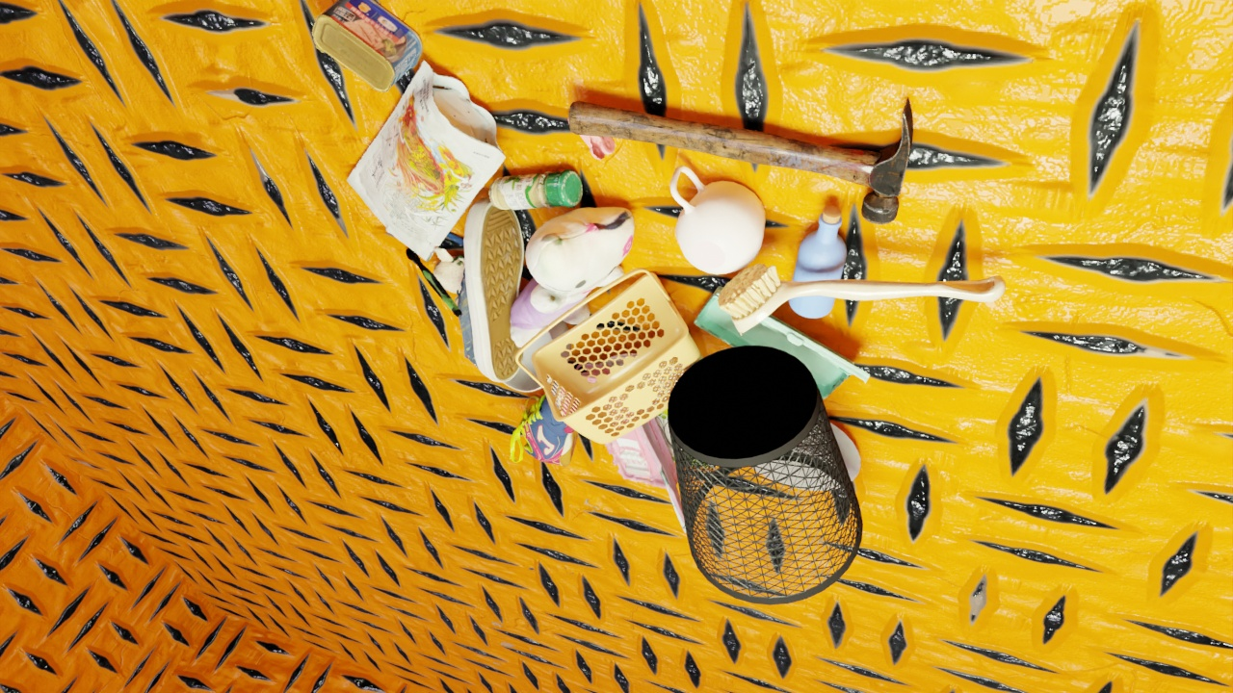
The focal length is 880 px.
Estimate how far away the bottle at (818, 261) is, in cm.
90.6
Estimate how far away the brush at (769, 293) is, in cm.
86.2
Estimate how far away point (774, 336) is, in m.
0.984
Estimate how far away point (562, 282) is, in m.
0.988
